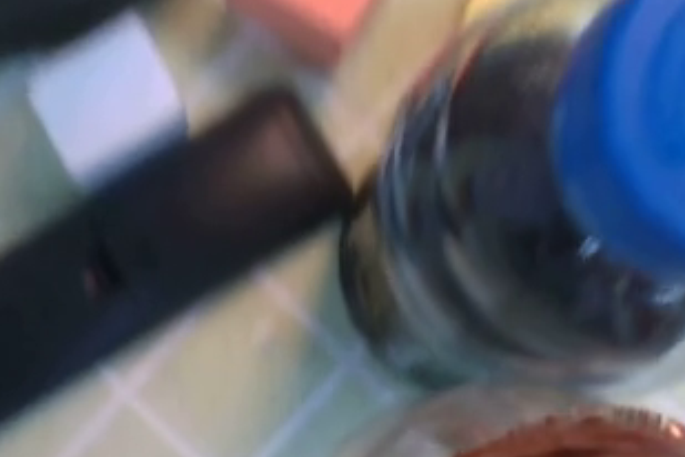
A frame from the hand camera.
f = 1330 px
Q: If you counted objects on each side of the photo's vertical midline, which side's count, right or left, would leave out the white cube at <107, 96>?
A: right
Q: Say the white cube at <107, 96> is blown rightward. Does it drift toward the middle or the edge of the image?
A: the middle
